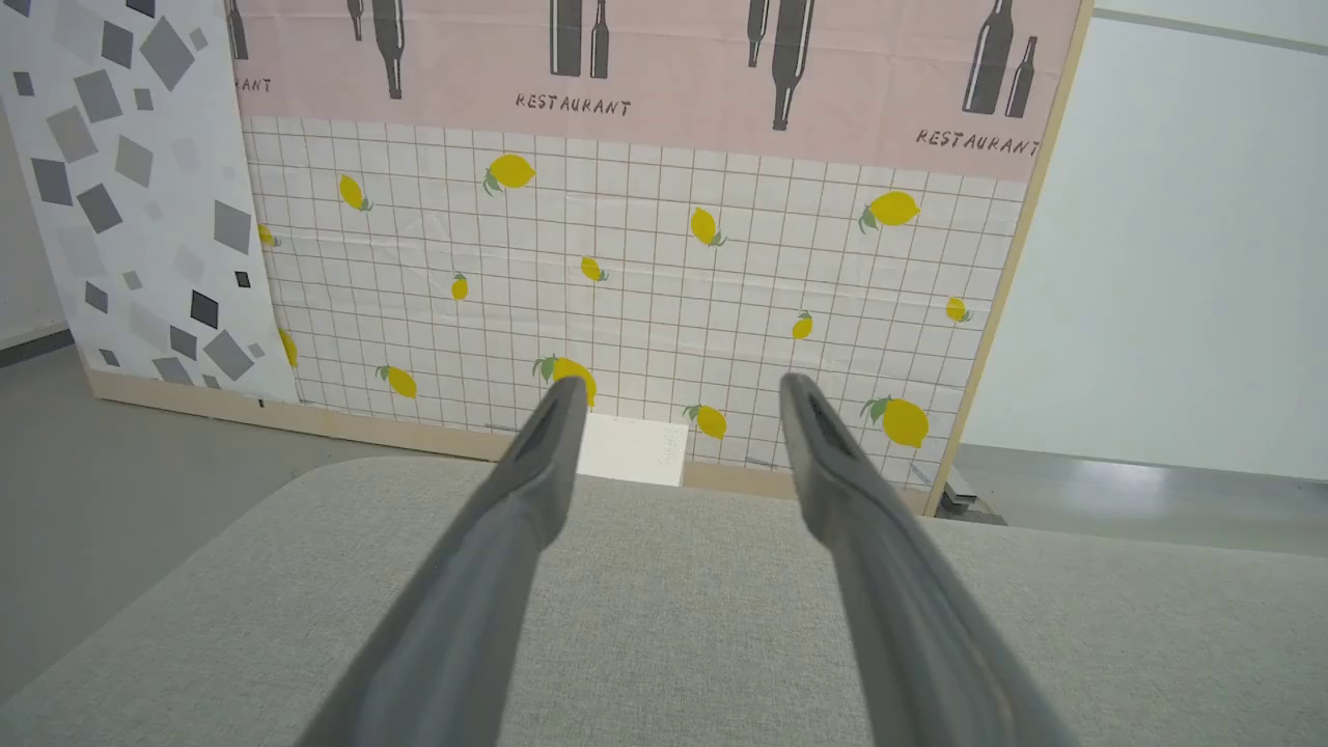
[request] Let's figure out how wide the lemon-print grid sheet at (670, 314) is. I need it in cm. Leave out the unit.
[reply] 46.2
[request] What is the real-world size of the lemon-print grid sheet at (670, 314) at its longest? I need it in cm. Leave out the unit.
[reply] 123.9
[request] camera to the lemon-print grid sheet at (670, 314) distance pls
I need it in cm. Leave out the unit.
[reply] 86.0
